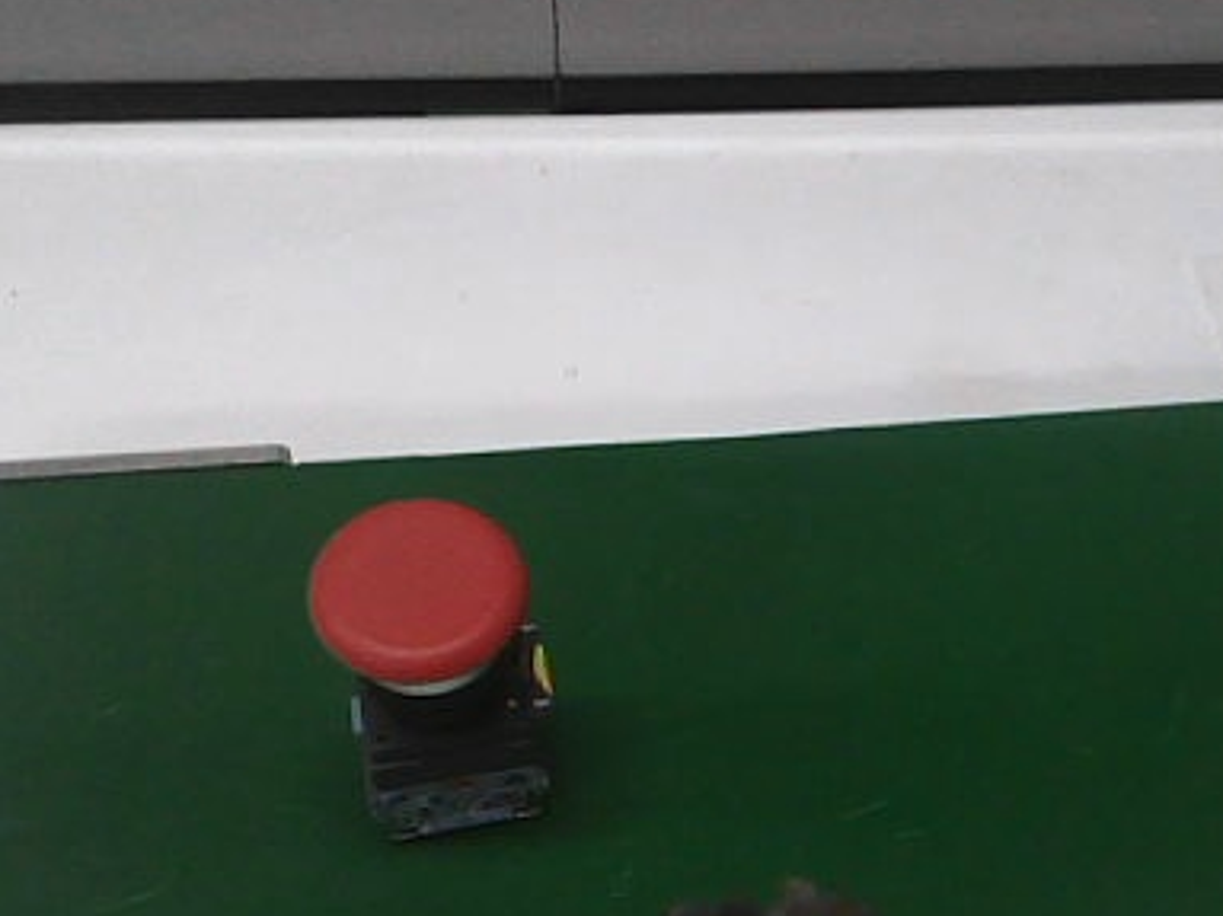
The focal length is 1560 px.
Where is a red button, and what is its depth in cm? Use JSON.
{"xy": [416, 592], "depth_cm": 28.4}
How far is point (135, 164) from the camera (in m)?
0.52
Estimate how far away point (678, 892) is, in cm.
32.7
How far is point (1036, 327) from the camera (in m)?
0.51
